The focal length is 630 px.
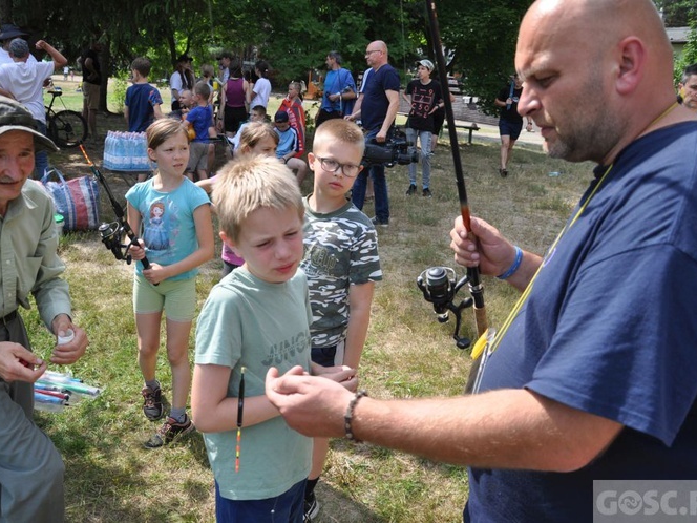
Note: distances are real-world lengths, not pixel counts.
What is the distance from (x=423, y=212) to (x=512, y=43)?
29.6ft

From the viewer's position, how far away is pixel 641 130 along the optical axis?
1404mm

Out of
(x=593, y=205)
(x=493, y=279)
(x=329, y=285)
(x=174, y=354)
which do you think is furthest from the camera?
(x=493, y=279)

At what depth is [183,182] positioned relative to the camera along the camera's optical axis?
366 cm

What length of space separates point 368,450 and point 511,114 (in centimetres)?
989

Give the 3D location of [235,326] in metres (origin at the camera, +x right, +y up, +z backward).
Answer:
(-0.36, -0.20, -1.97)

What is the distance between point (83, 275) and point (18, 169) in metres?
3.97

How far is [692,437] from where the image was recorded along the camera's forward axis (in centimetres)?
132

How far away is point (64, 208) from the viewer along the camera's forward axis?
707 cm

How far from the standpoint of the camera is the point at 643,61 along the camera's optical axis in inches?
53.8

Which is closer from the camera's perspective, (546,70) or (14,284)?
(546,70)

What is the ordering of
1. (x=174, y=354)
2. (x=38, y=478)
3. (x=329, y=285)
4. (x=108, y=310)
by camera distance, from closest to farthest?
(x=38, y=478), (x=329, y=285), (x=174, y=354), (x=108, y=310)

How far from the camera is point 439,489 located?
11.5 ft

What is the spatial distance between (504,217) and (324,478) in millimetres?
6759

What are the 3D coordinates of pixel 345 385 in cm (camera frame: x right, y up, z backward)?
(-1, -40, -201)

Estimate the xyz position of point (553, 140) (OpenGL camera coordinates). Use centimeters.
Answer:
(50, 29, -154)

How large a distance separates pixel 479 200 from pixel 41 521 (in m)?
9.15

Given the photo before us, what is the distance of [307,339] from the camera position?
7.31ft

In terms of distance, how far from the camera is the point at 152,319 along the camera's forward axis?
143 inches

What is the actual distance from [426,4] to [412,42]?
14.7 m

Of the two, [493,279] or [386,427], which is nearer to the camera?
[386,427]

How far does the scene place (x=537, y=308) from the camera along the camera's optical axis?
1377 millimetres

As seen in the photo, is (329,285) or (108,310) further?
(108,310)
